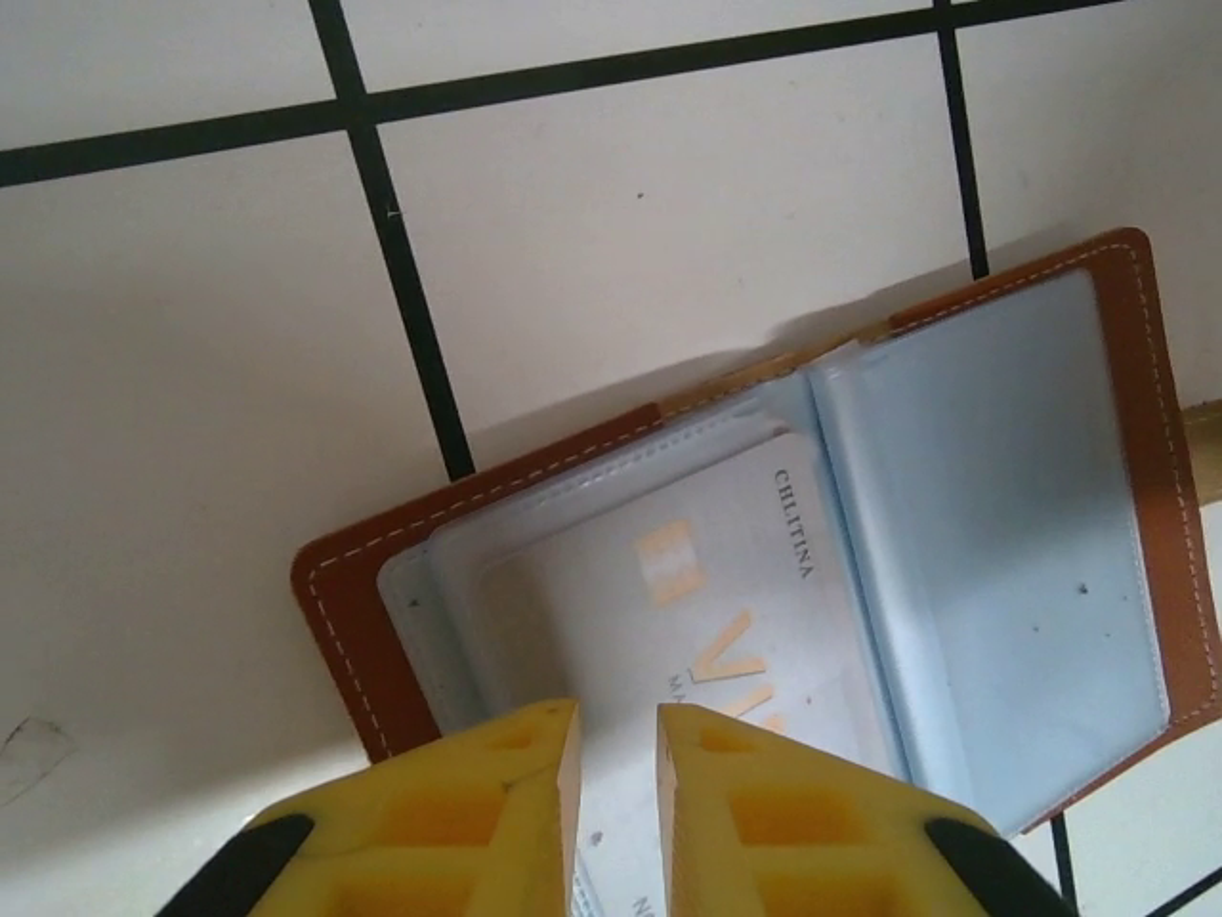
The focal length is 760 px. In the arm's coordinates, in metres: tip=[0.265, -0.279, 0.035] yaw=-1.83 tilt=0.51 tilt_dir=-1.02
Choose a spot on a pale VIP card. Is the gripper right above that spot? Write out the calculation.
Pale VIP card: at (701, 593)
Where the gripper would land: (578, 691)
Offset right in the image ≈ 0.019 m
Offset up in the image ≈ 0.013 m
Image right, in the arm's axes = (cos(yaw), sin(yaw)) = (cos(-1.83), sin(-1.83)) = (-0.256, -0.967)
Image up, in the arm's axes = (-sin(yaw), cos(yaw)) = (0.967, -0.256)
Move = offset right × image right + offset up × image up = 0.019 × (-0.256, -0.967) + 0.013 × (0.967, -0.256) = (0.008, -0.022) m
New position = tip + move = (0.265, -0.279) + (0.008, -0.022) = (0.273, -0.301) m
Length of the move = √(0.008² + (-0.022)²) = 0.023 m
Lined up (within 0.02 m)? 0.023 ≥ 0.02, so no
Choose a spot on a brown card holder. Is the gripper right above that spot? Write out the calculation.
Brown card holder: at (337, 568)
Where the gripper would land: (578, 691)
Offset right in the image ≈ -0.032 m
Offset up in the image ≈ 0.019 m
Image right, in the arm's axes = (cos(yaw), sin(yaw)) = (cos(-1.83), sin(-1.83)) = (-0.256, -0.967)
Image up, in the arm's axes = (-sin(yaw), cos(yaw)) = (0.967, -0.256)
Move = offset right × image right + offset up × image up = -0.032 × (-0.256, -0.967) + 0.019 × (0.967, -0.256) = (0.027, 0.026) m
New position = tip + move = (0.265, -0.279) + (0.027, 0.026) = (0.292, -0.253) m
Length of the move = √(0.027² + 0.026²) = 0.037 m
Lined up (within 0.02 m)? 0.037 ≥ 0.02, so no
